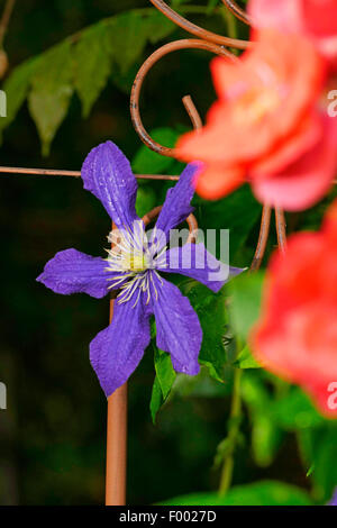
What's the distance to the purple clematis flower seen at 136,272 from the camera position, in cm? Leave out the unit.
55.4
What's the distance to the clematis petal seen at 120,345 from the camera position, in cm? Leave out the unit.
53.2
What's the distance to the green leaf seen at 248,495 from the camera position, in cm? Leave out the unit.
46.4
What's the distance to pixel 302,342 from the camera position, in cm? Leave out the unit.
33.6
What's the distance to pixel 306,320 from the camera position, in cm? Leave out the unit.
33.8
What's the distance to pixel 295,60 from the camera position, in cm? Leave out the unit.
35.4
